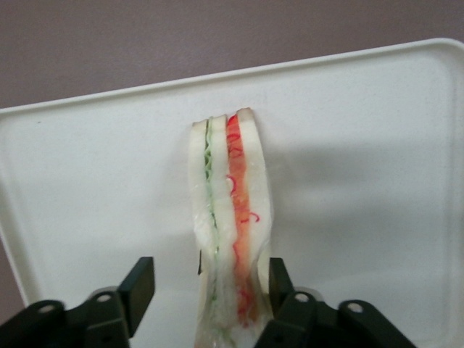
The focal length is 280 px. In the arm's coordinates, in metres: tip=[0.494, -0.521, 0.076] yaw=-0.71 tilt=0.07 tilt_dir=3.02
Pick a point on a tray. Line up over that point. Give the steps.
Tray: at (361, 128)
Where the gripper would land: (213, 267)
Error right in the image ≈ 0.104 m
Error up in the image ≈ 0.077 m
Image right, in the arm's axes = (cos(yaw), sin(yaw)) = (cos(-0.71), sin(-0.71)) = (0.758, -0.652)
Image up, in the arm's axes = (-sin(yaw), cos(yaw)) = (0.652, 0.758)
Move = error right × image right + error up × image up = 0.104 × (0.758, -0.652) + 0.077 × (0.652, 0.758) = (0.129, -0.009) m
Goal = tip + move = (0.494, -0.521) + (0.129, -0.009) = (0.623, -0.530) m
Length of the move = √(0.129² + (-0.009)²) = 0.129 m
Lined up before the move (within 0.02 m)? 0.129 ≥ 0.02, so no
